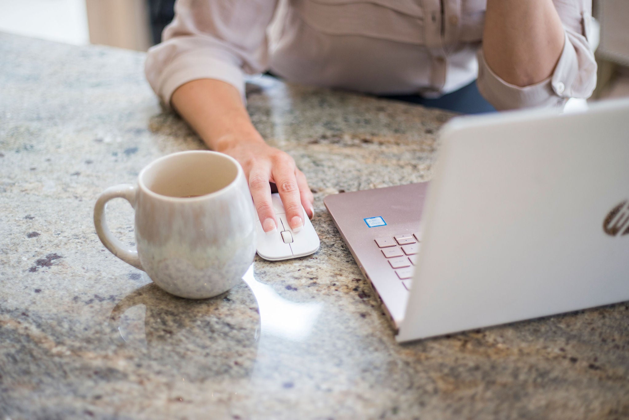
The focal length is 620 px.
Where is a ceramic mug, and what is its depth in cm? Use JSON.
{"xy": [187, 223], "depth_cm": 47.3}
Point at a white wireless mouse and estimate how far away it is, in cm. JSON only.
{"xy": [286, 237], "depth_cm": 58.9}
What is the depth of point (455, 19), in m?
0.83
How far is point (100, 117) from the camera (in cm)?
81.8
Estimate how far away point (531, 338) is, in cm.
50.4
